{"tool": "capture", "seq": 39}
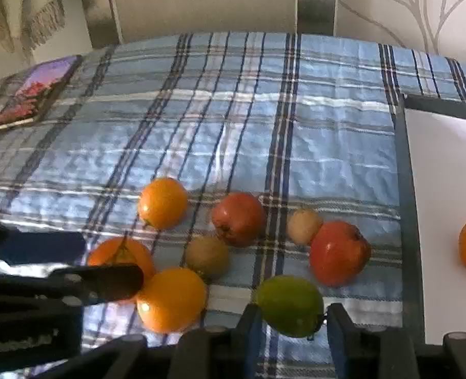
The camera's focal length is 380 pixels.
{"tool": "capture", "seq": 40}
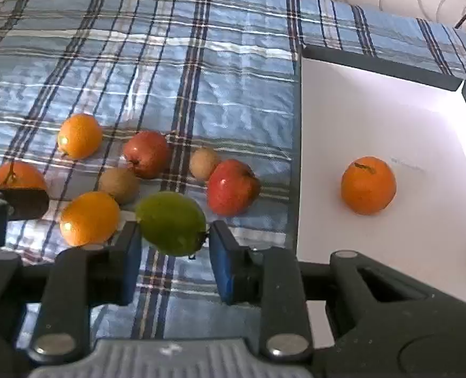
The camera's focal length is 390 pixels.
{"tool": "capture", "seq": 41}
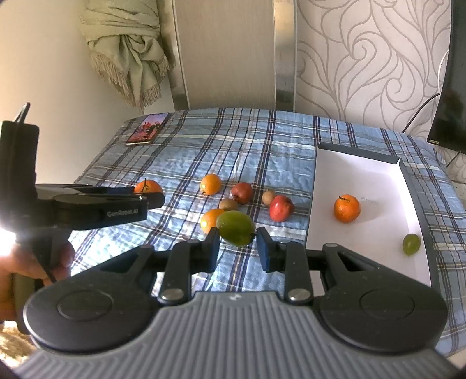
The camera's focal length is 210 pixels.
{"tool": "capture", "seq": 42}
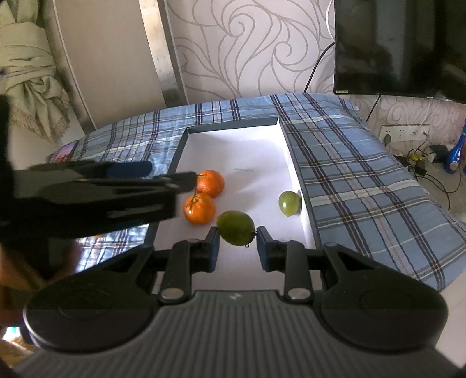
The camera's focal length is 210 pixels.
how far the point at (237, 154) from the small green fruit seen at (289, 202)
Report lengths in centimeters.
approx 14.8 centimeters
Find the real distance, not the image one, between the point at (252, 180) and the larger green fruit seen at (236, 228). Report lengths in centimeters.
That's roughly 17.3 centimeters.
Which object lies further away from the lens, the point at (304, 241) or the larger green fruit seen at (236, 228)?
The point at (304, 241), it's more distant.
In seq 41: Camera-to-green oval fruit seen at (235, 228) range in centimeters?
Somewhere near 14.4 centimeters.
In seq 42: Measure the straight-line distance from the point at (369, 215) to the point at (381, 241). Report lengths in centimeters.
roughly 3.9 centimeters
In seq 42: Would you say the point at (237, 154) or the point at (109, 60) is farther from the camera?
the point at (109, 60)
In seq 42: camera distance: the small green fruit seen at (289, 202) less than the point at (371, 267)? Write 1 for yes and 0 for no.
0
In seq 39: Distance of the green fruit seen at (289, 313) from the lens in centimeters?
That's 13.8 centimeters.
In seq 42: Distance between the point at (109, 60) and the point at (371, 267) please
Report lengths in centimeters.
Roughly 69.8 centimeters in a straight line.
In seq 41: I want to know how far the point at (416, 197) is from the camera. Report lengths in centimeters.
Maybe 24.5 centimeters.
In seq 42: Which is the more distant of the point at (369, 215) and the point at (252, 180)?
The point at (252, 180) is more distant.
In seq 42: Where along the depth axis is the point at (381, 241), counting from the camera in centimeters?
It's roughly 20.4 centimeters from the lens.
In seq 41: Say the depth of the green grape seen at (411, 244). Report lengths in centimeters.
Approximately 20.3 centimeters.
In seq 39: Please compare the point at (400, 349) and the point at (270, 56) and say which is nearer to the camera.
The point at (400, 349), by the look of it.
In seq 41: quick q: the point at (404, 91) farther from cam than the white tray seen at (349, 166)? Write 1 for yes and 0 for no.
1
